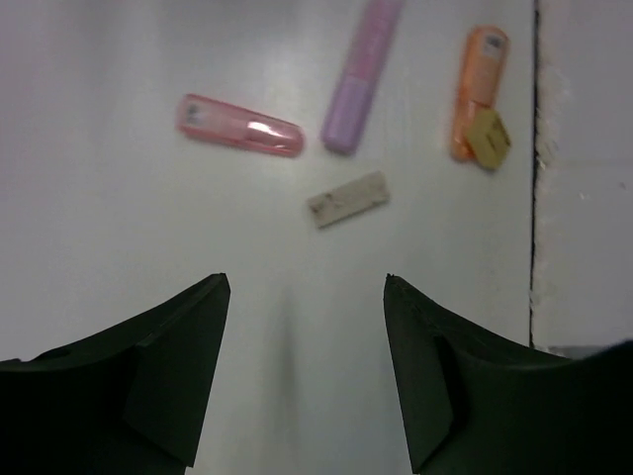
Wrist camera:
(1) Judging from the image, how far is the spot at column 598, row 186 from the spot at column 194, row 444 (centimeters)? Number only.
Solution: 28.3
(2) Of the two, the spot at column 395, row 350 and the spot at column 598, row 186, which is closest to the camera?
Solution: spot at column 395, row 350
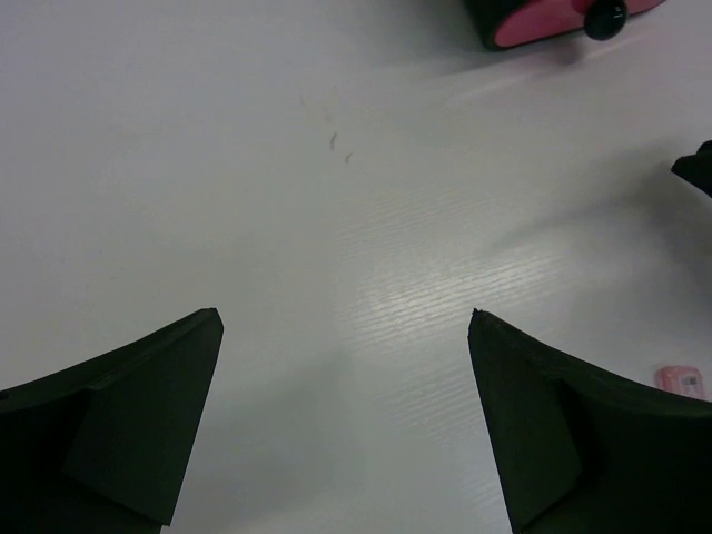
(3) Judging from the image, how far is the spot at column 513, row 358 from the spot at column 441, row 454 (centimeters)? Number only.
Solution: 20.8
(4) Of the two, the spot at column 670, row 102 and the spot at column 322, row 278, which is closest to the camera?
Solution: spot at column 322, row 278
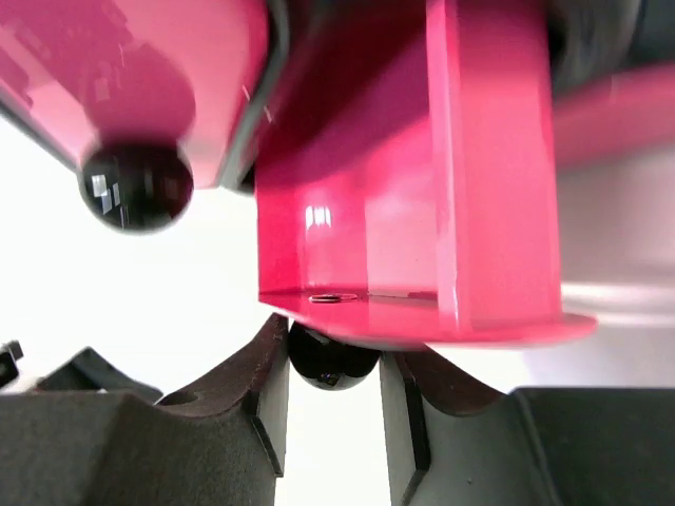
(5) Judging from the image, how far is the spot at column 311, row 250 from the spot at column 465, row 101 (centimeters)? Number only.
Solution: 15.0
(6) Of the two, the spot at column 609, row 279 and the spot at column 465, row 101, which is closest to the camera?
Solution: spot at column 465, row 101
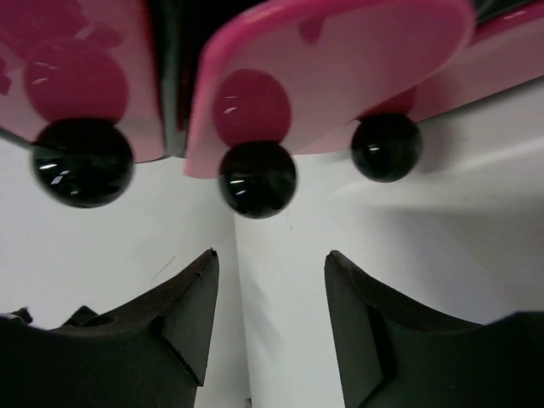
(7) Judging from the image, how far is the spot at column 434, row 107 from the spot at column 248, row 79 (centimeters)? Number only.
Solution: 9.3
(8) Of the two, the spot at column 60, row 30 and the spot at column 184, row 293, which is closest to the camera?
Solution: spot at column 60, row 30
